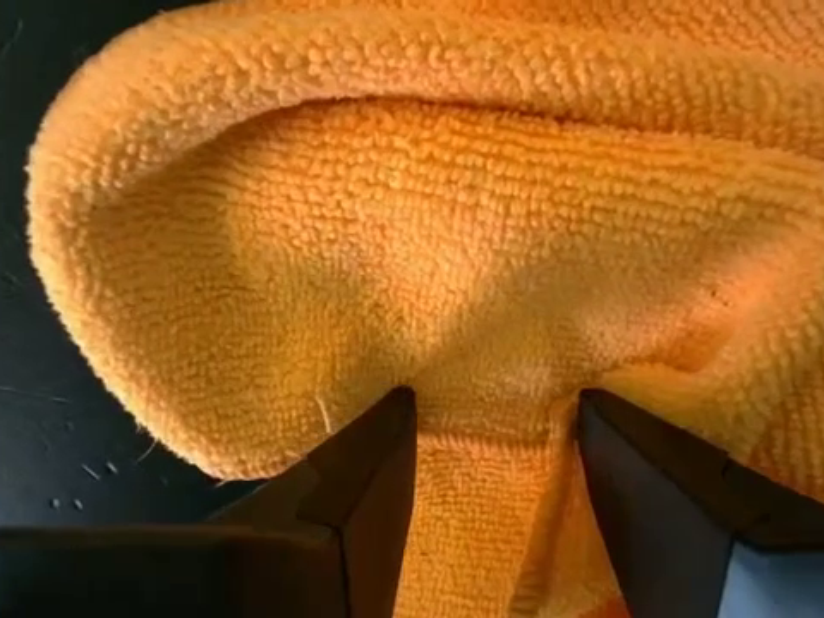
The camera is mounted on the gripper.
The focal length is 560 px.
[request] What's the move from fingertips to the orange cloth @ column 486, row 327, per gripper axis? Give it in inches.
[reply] My fingers reach the orange cloth @ column 486, row 327 once I move 0.1 inches to the left, 0.8 inches up and 0.3 inches back.
